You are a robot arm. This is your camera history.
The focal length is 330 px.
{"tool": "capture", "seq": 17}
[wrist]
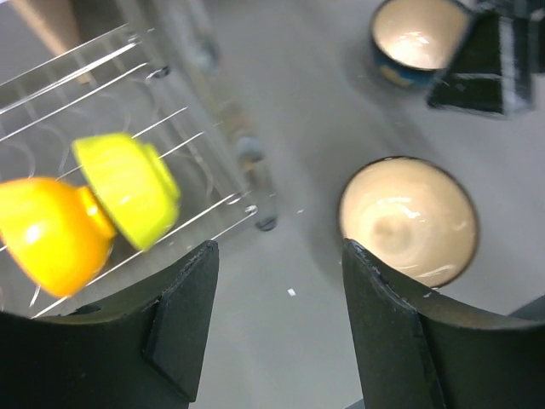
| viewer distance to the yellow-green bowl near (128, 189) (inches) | 10 |
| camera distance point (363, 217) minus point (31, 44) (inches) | -5 |
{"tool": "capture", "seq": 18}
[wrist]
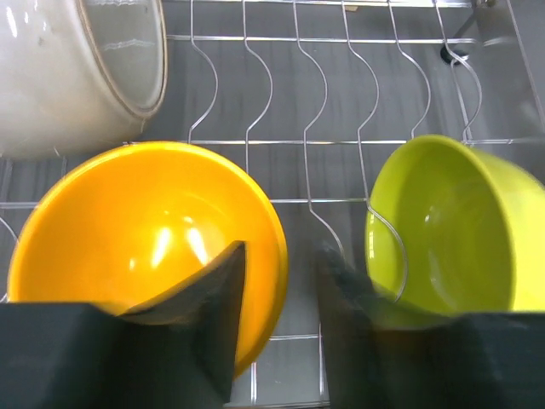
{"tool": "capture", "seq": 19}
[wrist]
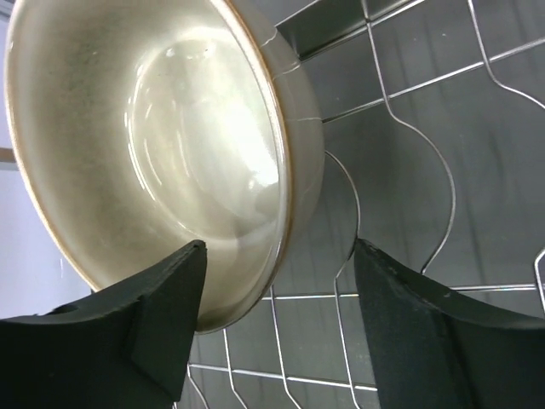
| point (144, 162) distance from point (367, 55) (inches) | 6 |
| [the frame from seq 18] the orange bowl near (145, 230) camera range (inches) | 7 |
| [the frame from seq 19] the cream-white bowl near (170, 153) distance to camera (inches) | 7 |
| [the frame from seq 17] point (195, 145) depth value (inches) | 16 |
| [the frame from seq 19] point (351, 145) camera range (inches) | 8 |
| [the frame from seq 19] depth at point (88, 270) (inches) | 6 |
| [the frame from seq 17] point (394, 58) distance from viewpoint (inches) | 14 |
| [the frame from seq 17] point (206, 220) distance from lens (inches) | 15 |
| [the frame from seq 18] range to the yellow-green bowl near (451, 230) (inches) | 7 |
